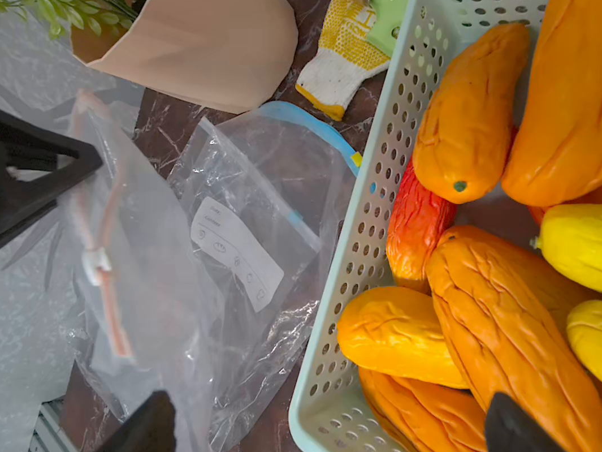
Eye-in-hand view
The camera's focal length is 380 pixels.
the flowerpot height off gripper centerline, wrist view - 4 centimeters up.
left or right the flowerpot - Left.
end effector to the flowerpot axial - 33 centimeters.
